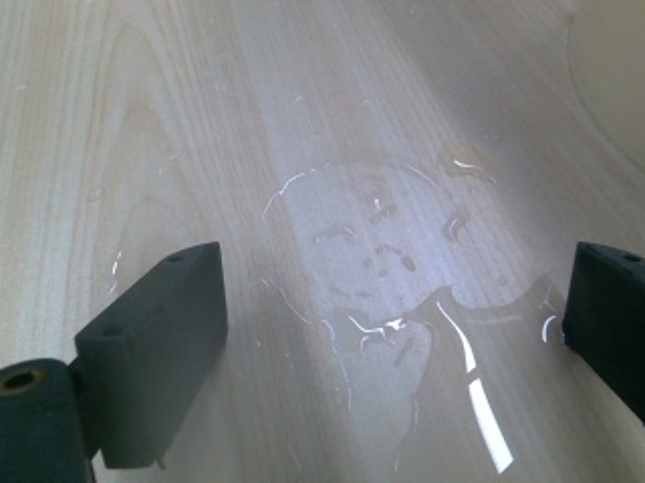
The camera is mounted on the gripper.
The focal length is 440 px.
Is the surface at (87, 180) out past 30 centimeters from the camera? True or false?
False.
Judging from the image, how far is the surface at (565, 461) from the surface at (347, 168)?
8.8 centimeters.
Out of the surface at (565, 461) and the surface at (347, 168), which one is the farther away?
The surface at (347, 168).
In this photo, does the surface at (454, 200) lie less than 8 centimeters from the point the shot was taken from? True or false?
False.
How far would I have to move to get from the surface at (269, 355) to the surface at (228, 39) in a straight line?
11.4 centimeters.
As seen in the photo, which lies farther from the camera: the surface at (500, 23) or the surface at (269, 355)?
The surface at (500, 23).
